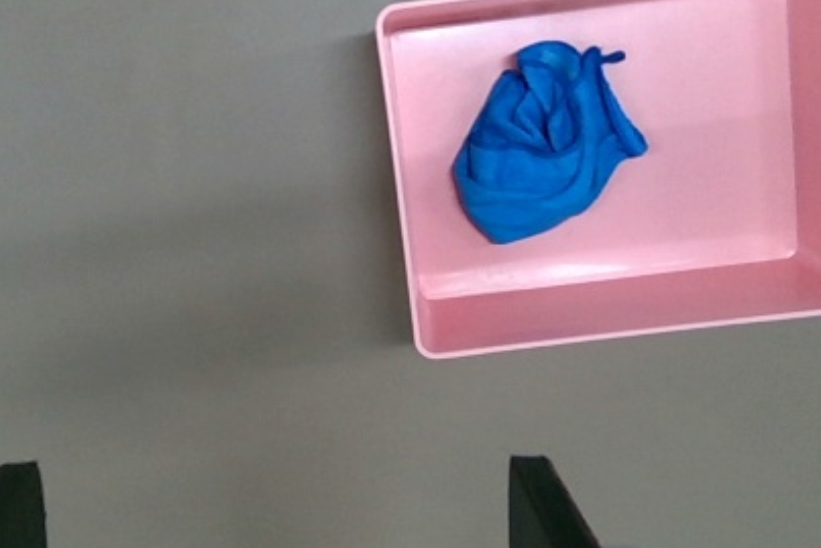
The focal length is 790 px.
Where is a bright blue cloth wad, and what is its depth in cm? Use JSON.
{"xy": [553, 133], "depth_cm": 57.1}
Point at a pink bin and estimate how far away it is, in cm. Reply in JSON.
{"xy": [752, 214], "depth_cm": 60.7}
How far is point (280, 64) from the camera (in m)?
0.609
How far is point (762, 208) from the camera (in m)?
0.606
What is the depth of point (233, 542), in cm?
67.4
